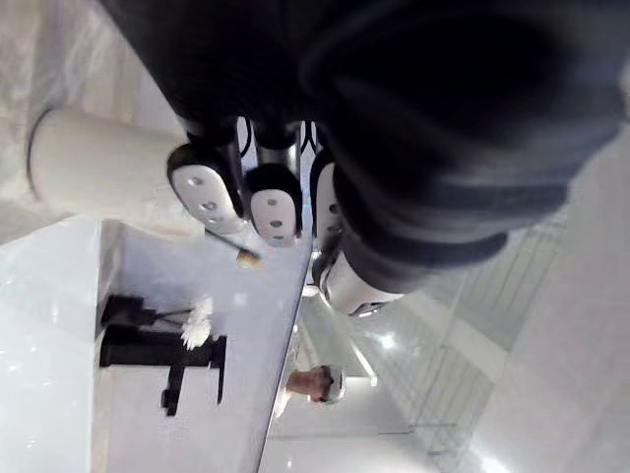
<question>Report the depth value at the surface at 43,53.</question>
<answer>Approx. 0.217 meters</answer>
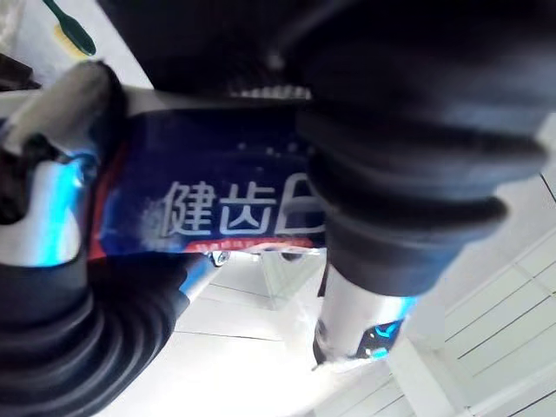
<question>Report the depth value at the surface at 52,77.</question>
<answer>Approx. 0.432 meters</answer>
